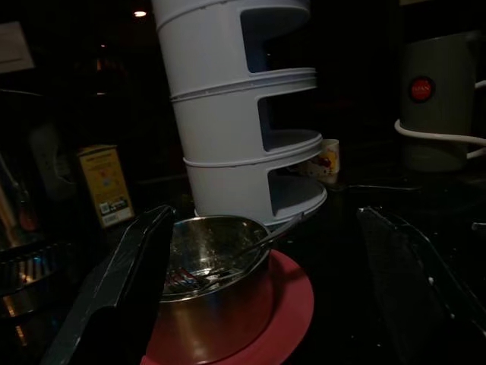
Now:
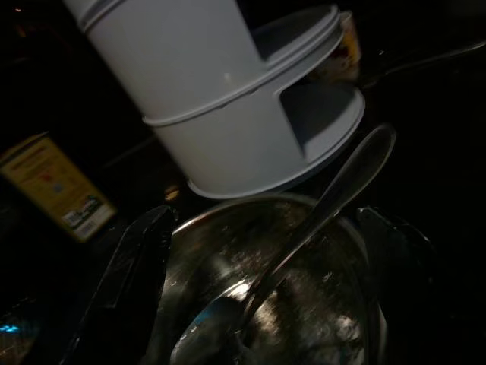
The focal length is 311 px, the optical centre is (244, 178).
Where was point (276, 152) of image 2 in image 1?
[256, 205]
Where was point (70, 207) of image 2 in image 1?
[107, 199]
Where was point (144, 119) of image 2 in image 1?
[184, 159]
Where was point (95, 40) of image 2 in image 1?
[176, 109]
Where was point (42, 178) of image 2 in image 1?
[100, 173]
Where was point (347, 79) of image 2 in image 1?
[326, 182]
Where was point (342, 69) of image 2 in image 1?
[323, 174]
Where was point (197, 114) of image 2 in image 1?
[217, 166]
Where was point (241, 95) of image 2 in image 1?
[246, 164]
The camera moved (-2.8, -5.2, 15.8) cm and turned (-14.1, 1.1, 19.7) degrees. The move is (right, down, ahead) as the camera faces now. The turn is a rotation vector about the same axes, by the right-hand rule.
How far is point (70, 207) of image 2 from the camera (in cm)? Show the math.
Match in image 1: (107, 199)
Lens distortion: small
With the camera's turn undone = (107, 199) rotated by (14.1, -1.1, -19.7) degrees = (103, 170)
Parallax in y = 170 - 207 = -37 px
Pixels from centre = 170 - 178 = -8 px
Depth = (focal length × move down - pixels from centre × move ahead) / parallax = (311 × (-5.2) - (-8) × 15.8) / (-37) = (-1617.2 - (-126.4)) / (-37) = -1490.8 / (-37) = 40.3 cm
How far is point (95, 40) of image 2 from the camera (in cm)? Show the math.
Match in image 1: (176, 109)
Lens distortion: small
With the camera's turn undone = (176, 109) rotated by (14.1, -1.1, -19.7) degrees = (129, 55)
Parallax in x = 129 - 95 = 34 px
Pixels from centre = 129 - 244 = -115 px
Depth = (focal length × move right - pixels from centre × move ahead) / parallax = (311 × (-2.8) - (-115) × 15.8) / 34 = (-870.8 - (-1817)) / 34 = 946.2 / 34 = 27.8 cm
